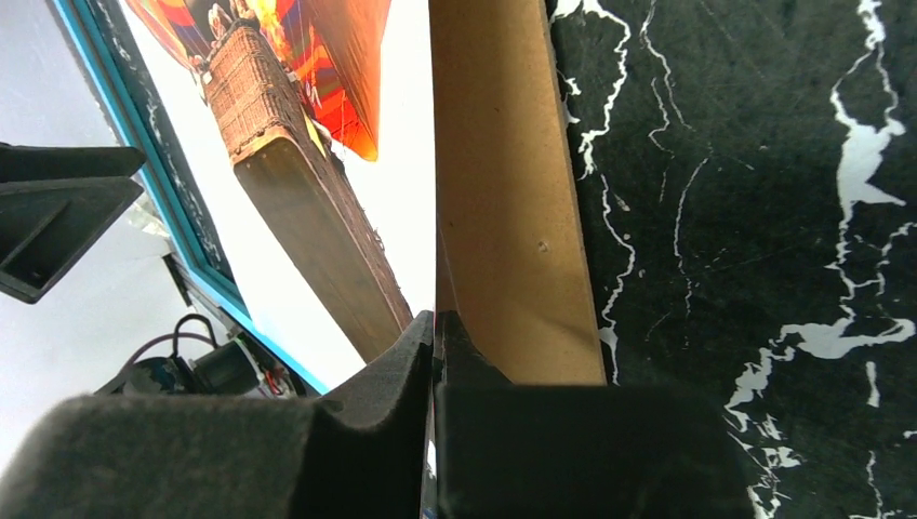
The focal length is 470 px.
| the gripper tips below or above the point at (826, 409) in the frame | above |
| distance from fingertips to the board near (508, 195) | 4.5cm |
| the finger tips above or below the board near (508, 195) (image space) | below |
